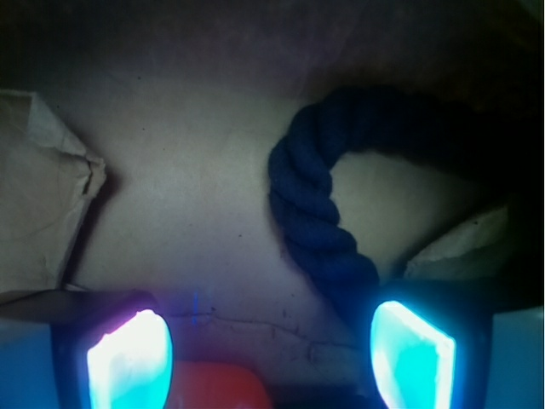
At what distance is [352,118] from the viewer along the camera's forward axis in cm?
8.1

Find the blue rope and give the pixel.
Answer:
(316, 214)
